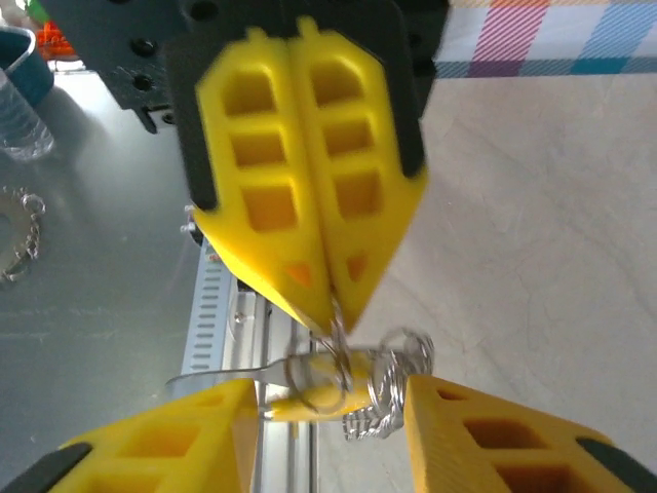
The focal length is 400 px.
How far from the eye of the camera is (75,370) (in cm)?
40.7

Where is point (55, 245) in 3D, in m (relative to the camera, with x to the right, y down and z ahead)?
(-0.322, -0.002, 0.481)

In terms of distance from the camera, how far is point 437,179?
1.714 feet

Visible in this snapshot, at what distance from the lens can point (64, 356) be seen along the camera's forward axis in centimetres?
41.4

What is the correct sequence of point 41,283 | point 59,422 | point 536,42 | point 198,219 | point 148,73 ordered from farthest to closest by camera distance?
point 536,42 > point 41,283 > point 59,422 > point 148,73 > point 198,219

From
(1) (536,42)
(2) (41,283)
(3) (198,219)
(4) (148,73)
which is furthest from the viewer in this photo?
(1) (536,42)

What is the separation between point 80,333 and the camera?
1.398 feet

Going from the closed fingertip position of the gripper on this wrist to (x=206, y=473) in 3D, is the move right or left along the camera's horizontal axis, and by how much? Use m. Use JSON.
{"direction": "left", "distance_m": 0.019}

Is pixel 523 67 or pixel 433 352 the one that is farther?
pixel 523 67

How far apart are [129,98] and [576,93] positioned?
2.222 ft

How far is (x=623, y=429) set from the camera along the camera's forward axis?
1.217 ft

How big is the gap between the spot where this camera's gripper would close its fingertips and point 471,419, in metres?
0.033

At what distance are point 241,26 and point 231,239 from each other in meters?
0.048

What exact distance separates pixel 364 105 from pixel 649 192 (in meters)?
0.582

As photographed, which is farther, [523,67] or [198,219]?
[523,67]

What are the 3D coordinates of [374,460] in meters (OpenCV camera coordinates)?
(0.046, 0.192, 0.362)

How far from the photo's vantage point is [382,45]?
86 millimetres

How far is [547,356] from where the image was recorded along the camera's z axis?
1.330 ft

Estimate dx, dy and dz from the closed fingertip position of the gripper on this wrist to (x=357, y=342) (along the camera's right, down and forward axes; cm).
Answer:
(3.4, 6.3, 32.5)

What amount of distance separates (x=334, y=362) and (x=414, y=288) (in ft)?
1.200

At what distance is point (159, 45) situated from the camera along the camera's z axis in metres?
0.099

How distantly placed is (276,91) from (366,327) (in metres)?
0.366

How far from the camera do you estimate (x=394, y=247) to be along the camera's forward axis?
0.086 metres

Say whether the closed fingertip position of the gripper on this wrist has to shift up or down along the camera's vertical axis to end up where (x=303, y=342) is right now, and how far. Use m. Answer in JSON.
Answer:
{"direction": "down", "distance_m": 0.063}

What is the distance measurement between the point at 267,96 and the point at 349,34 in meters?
0.022

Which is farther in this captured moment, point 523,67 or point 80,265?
point 523,67

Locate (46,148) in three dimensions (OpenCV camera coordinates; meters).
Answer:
(-0.387, -0.139, 0.558)
